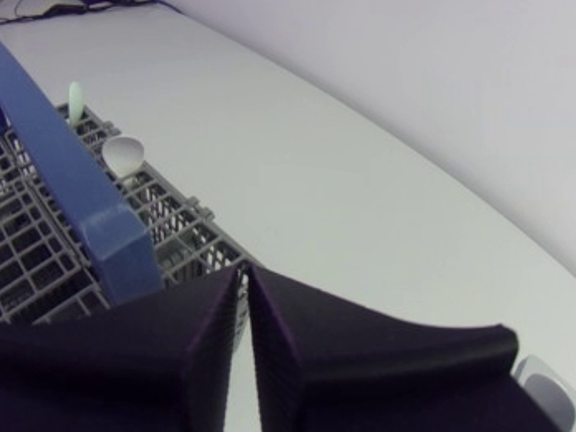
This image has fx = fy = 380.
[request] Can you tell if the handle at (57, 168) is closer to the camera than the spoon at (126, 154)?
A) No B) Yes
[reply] B)
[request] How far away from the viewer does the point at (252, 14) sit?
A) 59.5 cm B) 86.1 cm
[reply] A)
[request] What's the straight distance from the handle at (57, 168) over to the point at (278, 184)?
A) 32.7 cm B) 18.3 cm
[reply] A)
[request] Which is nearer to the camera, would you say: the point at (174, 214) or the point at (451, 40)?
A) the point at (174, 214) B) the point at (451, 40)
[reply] A)
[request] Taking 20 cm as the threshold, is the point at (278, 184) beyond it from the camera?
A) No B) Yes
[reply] B)
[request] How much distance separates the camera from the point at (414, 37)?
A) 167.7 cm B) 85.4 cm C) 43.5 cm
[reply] C)
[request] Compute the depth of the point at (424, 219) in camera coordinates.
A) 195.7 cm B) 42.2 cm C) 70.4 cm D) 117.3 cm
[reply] B)
